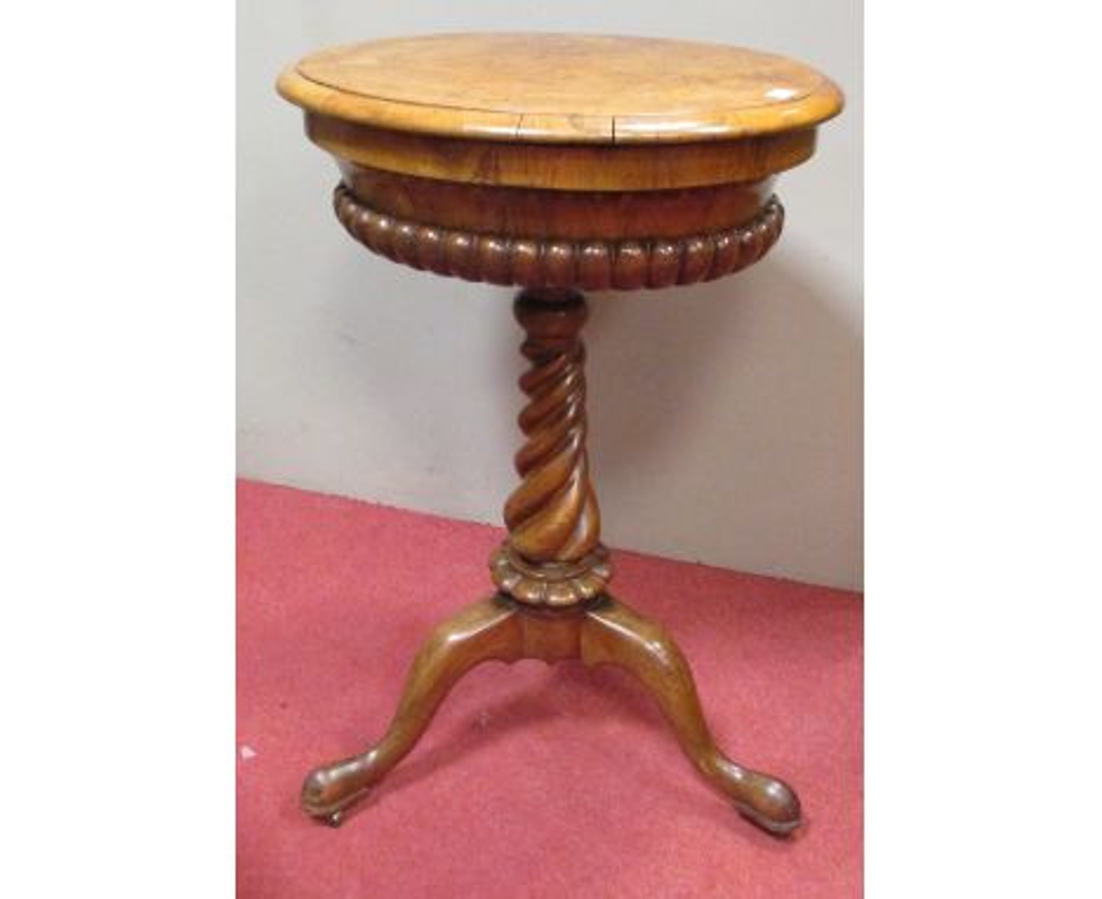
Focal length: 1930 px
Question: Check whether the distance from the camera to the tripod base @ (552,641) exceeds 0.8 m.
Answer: yep

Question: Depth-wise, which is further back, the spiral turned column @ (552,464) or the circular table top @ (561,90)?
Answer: the spiral turned column

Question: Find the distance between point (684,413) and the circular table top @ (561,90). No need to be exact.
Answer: 0.7 m

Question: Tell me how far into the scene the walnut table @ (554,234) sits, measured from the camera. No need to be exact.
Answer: 1.6 m

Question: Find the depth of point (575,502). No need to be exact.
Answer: 1.9 m

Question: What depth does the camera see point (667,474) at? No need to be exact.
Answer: 2.3 m

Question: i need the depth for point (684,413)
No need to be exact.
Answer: 2.3 m

